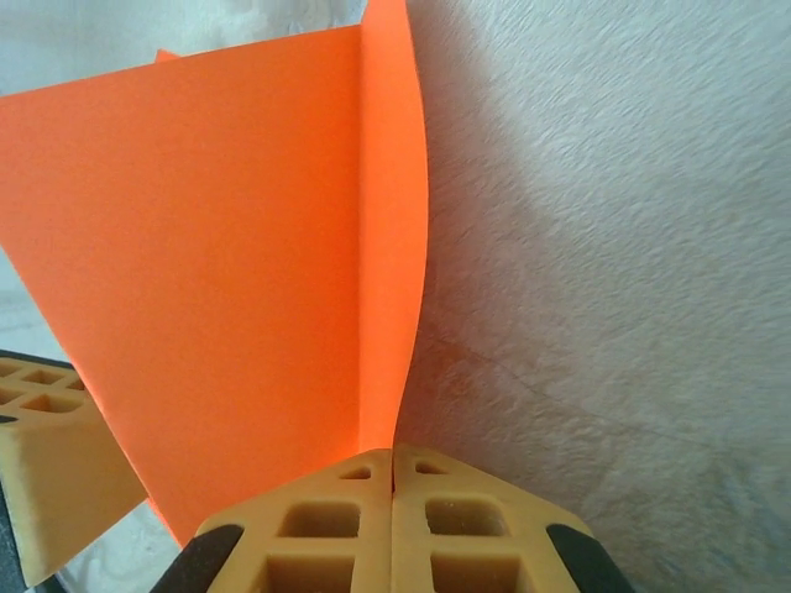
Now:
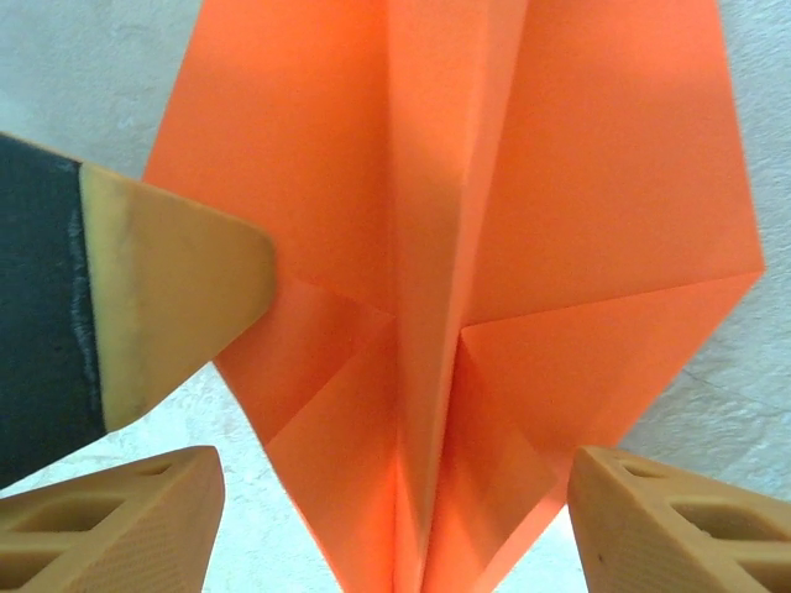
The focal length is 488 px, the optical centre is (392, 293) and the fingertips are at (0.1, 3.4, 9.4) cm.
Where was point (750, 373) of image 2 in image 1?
[587, 383]
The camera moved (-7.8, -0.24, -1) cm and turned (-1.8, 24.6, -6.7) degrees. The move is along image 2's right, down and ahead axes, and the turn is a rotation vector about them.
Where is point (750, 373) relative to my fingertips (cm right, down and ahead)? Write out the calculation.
In image 1: (587, 383)
Lens distortion: small
Corrected for the turn = (587, 383) rotated by (1.8, -24.6, 6.7) degrees = (358, 370)
Disparity in x = 358 - 750 = -392 px
Pixels from centre = 358 - 392 = -34 px
Depth = (focal length * move right - pixels from centre * move ahead) / disparity = (488 * (-7.8) - (-34) * (-1)) / (-392) = (-3806.4 - 34) / (-392) = -3840.4 / (-392) = 9.8 cm
Right of the camera = (x - centre x) * depth / focal length = (750 - 392) * 9.8 / 488 = 7.2 cm
Down from the camera = (y - centre y) * depth / focal length = (373 - 293) * 9.8 / 488 = 1.6 cm
Offset = (right, down, depth) - fingertips = (7.2, 1.6, 9.8) - (0.1, 3.4, 9.4) = (7.1, -1.8, 0.4) cm
Is that point where the fingertips would close? no
